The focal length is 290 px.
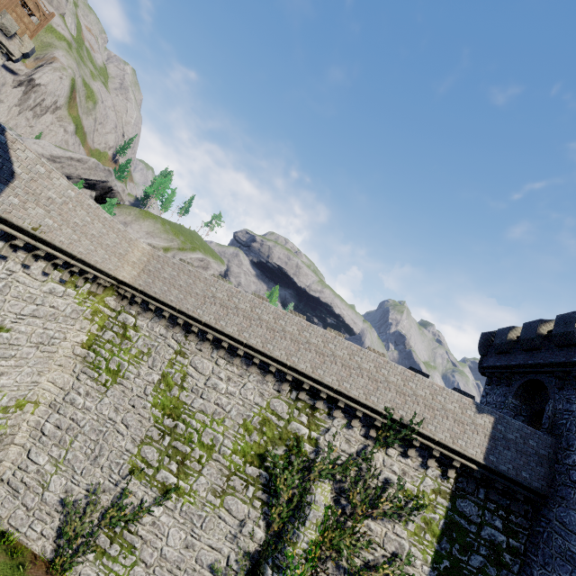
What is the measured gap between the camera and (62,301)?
1479 centimetres

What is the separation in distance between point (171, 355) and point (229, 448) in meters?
5.89

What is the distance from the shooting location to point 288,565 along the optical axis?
41.6 feet

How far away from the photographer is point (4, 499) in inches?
575

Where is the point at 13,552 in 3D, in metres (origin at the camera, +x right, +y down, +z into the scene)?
(-12.77, 12.27, 13.38)

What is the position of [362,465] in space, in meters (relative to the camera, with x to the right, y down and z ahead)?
(3.70, 8.87, 14.37)

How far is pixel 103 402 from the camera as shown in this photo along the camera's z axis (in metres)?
15.8

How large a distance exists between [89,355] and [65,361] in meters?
1.25

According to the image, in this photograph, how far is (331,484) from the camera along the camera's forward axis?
14188 mm

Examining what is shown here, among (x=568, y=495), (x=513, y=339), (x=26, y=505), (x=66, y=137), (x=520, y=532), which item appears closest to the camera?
(x=568, y=495)

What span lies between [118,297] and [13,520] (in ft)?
39.1

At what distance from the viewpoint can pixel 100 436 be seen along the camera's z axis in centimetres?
1528

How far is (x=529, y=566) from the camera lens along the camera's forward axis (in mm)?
12680

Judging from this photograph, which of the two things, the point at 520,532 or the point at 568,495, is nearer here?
the point at 568,495

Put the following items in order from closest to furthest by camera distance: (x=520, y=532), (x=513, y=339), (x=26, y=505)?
(x=520, y=532) < (x=26, y=505) < (x=513, y=339)

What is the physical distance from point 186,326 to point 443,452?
48.9ft

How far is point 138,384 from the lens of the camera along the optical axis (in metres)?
16.0

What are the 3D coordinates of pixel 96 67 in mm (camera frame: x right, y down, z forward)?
(-52419, -60313, 78938)

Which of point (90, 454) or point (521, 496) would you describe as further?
point (90, 454)

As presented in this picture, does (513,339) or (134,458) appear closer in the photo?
(134,458)

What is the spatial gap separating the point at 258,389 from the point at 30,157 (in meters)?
13.9

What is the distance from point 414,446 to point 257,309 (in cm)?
1066

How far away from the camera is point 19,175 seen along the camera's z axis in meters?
10.4
